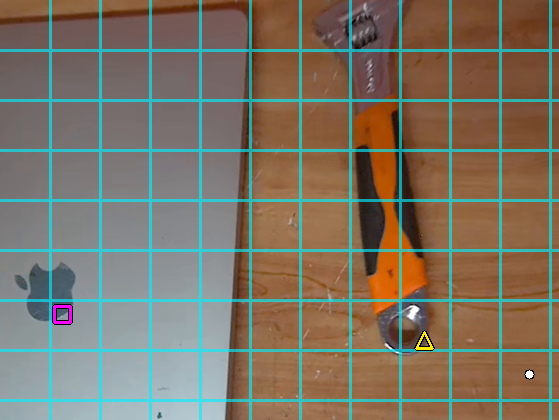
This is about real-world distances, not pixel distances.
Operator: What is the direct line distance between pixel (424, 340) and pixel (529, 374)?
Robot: 1.9 inches
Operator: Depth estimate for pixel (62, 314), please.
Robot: 11.5 inches
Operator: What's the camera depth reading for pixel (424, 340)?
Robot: 10.0 inches
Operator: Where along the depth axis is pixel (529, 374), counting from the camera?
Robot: 9.8 inches
